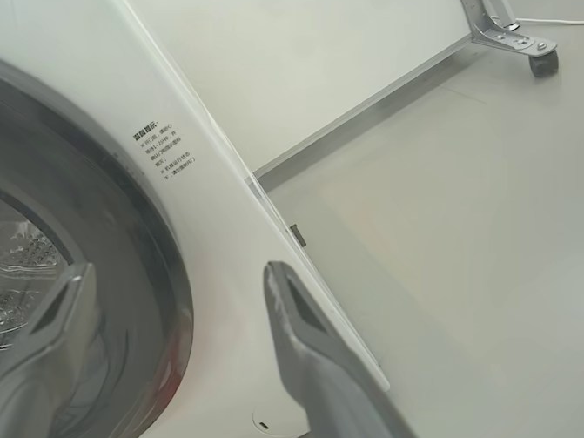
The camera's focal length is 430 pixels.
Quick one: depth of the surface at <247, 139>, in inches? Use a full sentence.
Seen from the camera, the surface at <247, 139> lies at a depth of 41.4 inches.
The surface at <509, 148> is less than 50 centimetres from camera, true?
no
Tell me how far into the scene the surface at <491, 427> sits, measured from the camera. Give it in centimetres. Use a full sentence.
The distance between the lens and the surface at <491, 427> is 53.5 centimetres.
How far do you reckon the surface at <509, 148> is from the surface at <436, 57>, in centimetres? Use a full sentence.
The vector from the surface at <509, 148> to the surface at <436, 57> has a length of 31.0 centimetres.
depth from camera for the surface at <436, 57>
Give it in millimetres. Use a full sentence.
In camera coordinates, the surface at <436, 57> has a depth of 1075 millimetres.
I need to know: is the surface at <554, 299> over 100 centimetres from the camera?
no
